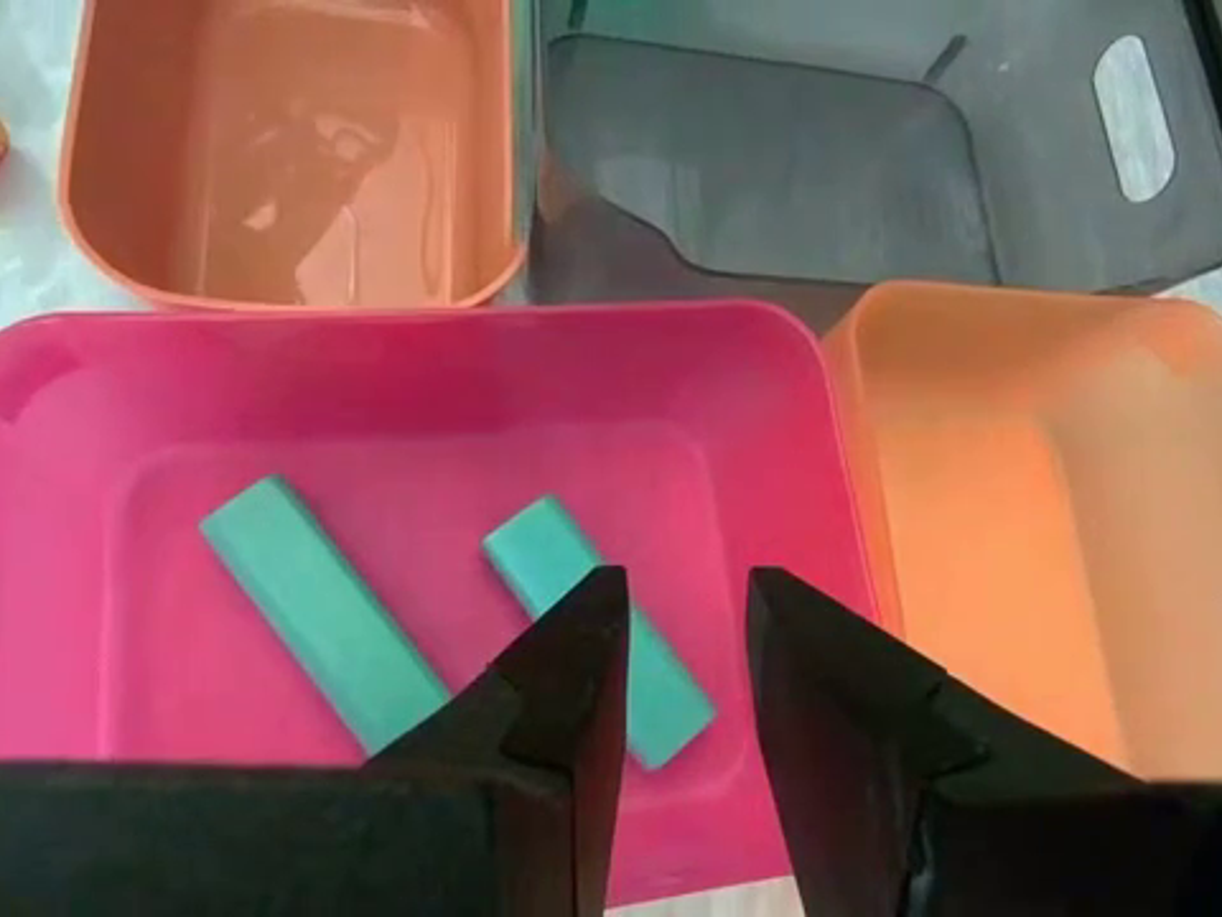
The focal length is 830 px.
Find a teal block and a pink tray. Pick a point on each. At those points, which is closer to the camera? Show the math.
Teal block: at (334, 625), depth ≈ 20.4 cm
Pink tray: at (635, 408), depth ≈ 24.6 cm
Depths: 20.4 < 24.6
Closer: teal block
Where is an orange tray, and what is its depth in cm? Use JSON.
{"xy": [1093, 569], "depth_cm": 28.0}
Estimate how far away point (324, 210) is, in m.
0.253
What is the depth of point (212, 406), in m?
0.204
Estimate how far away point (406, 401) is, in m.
0.219
